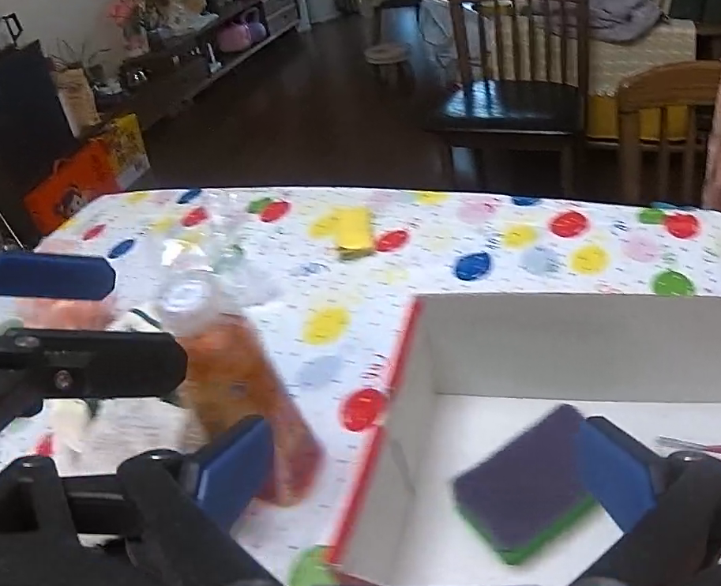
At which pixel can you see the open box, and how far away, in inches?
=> (x=599, y=335), 15.0 in
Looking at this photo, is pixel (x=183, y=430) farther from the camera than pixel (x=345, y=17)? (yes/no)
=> No.
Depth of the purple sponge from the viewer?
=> Approx. 13.9 in.
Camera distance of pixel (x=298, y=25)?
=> Approx. 171.2 in.
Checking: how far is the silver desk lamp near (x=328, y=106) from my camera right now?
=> Not in view.
